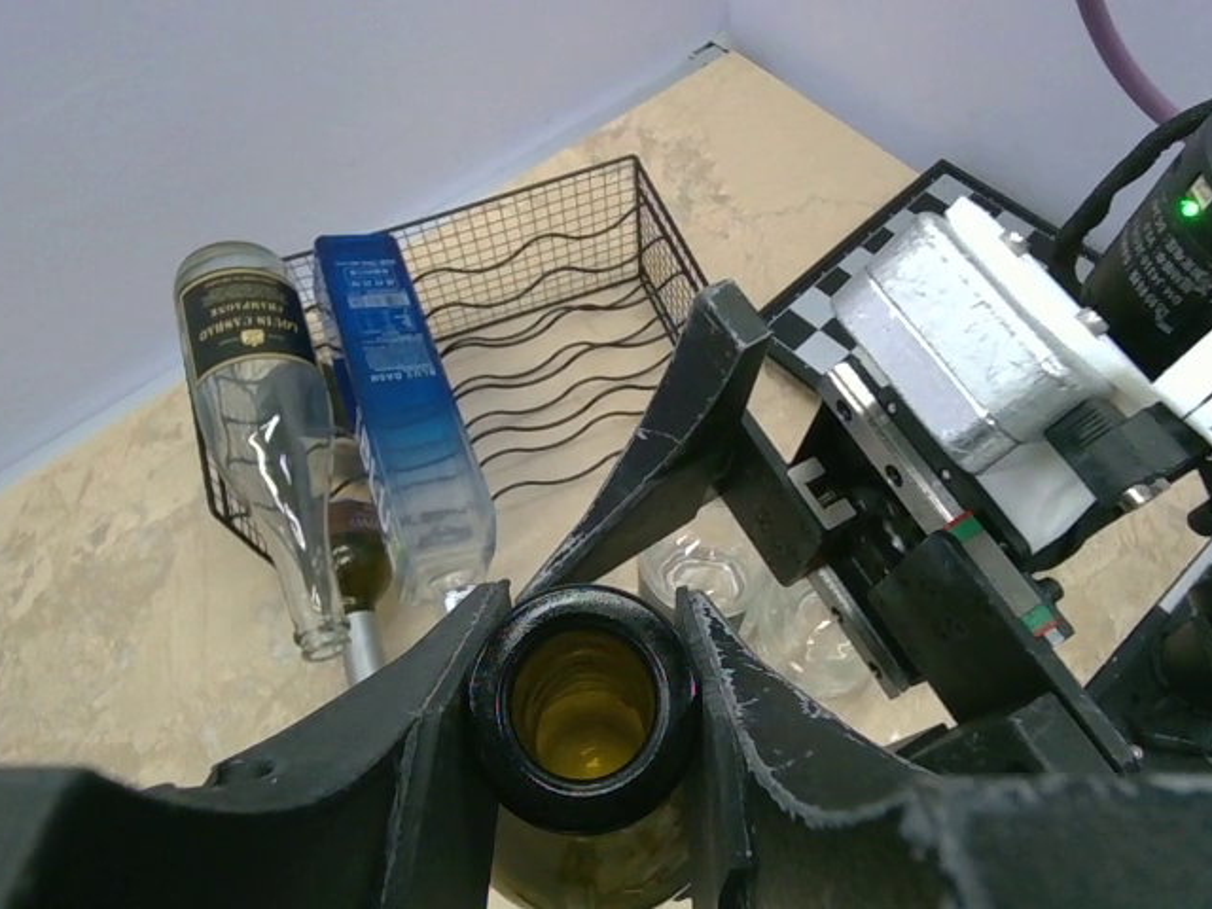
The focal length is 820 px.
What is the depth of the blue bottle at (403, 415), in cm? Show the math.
Actual span ~ 6.4 cm
Edges: (356, 429), (454, 401)
Span in pixels = sqrt((454 - 356)**2 + (429 - 401)**2) = 102 px
Distance = focal length * actual span / span in pixels = 820 * 6.4 / 102 = 51.5 cm
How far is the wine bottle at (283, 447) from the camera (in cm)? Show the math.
Actual span ~ 7.3 cm
Edges: (214, 465), (331, 436)
Span in pixels = sqrt((331 - 214)**2 + (465 - 436)**2) = 121 px
Distance = focal length * actual span / span in pixels = 820 * 7.3 / 121 = 49.5 cm
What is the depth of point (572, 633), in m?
0.115
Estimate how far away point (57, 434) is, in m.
0.709
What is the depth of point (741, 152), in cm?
87.2
